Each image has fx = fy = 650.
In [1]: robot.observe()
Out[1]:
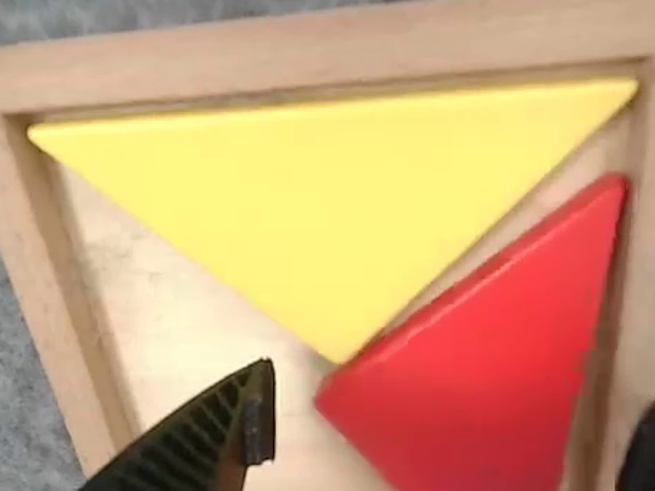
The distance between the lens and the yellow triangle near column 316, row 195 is 11.4 cm.
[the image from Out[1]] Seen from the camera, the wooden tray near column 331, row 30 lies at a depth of 10.3 cm.
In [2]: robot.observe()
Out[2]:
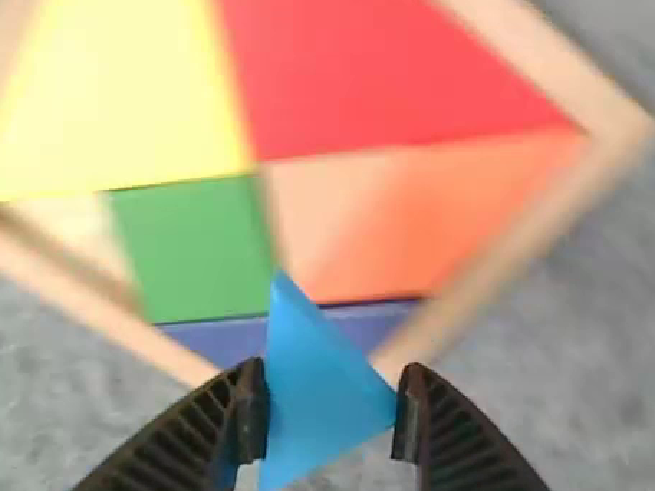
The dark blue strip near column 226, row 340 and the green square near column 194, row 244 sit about 2.8 cm from each other.
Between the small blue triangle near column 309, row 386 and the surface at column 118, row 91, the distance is 7.5 cm.
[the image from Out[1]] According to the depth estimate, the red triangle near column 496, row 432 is 13.0 cm from the camera.
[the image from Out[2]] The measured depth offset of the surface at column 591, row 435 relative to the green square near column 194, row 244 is 3.2 cm.
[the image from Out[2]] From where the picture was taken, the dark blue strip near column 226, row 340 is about 16.7 cm away.
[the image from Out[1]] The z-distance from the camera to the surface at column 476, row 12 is 10.0 cm.
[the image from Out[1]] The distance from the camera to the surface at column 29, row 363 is 15.1 cm.
